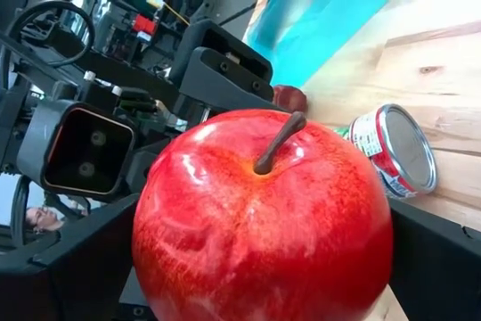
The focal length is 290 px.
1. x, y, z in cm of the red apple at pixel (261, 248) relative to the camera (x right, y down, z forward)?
[0.7, 2.0, 6.6]
